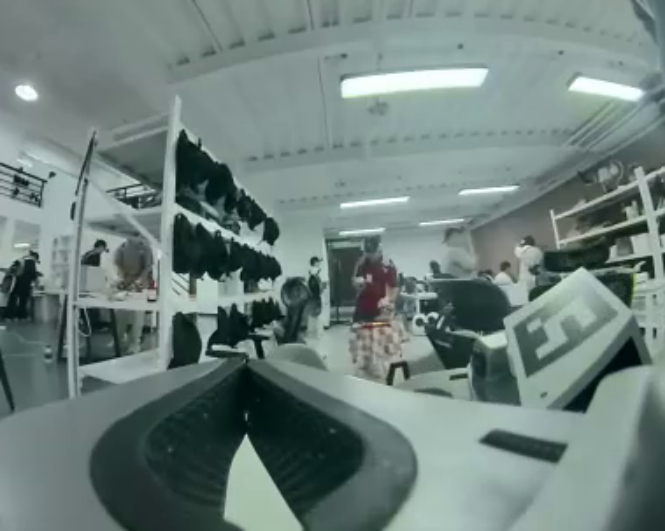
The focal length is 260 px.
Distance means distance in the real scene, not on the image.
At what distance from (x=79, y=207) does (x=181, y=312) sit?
2.613 feet

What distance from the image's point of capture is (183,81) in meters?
1.58

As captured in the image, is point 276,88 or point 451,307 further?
point 276,88

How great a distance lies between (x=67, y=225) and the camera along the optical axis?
13.037ft

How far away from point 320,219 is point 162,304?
450.2cm

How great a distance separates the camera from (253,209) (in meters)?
2.09

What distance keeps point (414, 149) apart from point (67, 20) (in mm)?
4011

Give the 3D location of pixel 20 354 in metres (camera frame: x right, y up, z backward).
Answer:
(-3.321, -1.210, -1.609)

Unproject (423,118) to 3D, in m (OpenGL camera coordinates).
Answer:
(1.208, 1.744, -3.066)

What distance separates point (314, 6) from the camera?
1375 mm

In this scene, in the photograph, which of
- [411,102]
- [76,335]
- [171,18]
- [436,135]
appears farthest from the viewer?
[436,135]

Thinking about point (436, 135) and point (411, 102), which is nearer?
point (411, 102)

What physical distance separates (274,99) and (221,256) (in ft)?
6.24

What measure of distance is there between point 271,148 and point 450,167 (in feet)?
10.21

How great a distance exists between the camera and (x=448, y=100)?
2.75 m

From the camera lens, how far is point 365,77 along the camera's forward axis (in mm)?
1775

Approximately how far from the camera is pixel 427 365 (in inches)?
66.06

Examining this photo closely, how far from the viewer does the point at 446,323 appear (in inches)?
37.98

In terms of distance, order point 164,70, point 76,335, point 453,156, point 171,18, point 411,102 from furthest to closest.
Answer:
point 453,156 → point 411,102 → point 164,70 → point 171,18 → point 76,335

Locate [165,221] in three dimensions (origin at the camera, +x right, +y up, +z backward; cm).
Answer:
(-65.5, 16.8, -90.2)

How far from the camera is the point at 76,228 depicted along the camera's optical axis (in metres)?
0.90

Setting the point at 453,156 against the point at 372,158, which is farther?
the point at 453,156

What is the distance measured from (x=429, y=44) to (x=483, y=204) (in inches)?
183.53
